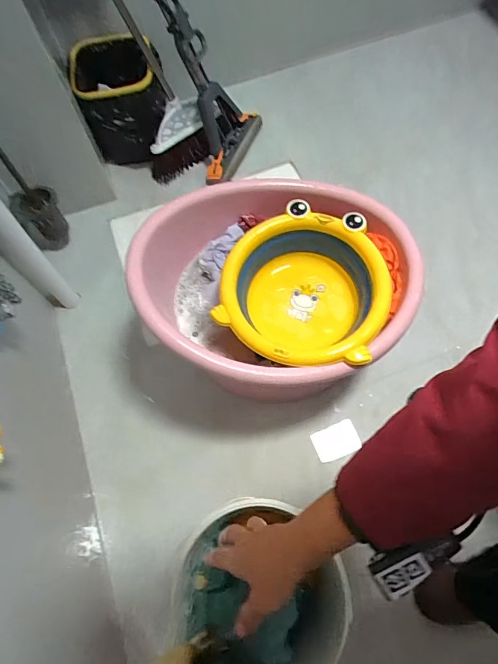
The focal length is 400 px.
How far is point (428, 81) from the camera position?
48.77 inches

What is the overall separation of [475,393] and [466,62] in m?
1.442

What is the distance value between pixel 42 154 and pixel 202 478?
0.921m

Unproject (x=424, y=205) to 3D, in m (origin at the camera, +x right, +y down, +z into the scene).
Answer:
(0.578, -0.419, 1.319)

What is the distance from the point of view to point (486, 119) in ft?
4.411

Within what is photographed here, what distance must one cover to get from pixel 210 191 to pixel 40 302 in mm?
524

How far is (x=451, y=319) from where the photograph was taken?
1044mm

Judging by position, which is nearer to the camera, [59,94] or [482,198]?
[59,94]

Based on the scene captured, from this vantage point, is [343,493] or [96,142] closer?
[343,493]

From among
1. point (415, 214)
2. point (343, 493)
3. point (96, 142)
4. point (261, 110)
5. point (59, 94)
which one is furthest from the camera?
point (415, 214)

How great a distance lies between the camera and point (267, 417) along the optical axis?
94.5cm

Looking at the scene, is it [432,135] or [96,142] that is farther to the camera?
[432,135]

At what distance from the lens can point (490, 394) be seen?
238 mm

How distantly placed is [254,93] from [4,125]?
67.9 cm

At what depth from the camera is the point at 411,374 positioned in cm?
94.3

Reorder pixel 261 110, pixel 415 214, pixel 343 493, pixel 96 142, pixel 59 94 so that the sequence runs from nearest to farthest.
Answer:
1. pixel 343 493
2. pixel 59 94
3. pixel 96 142
4. pixel 261 110
5. pixel 415 214

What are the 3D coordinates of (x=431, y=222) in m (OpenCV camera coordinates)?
(0.599, -0.358, 1.308)

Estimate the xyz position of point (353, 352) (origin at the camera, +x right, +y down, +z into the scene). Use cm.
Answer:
(17.1, 3.4, 65.8)

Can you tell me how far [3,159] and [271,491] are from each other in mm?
964

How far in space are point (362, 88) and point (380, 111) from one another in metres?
0.095

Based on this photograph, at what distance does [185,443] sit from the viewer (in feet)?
3.102

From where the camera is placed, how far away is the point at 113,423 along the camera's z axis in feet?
3.081

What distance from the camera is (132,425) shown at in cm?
94.3
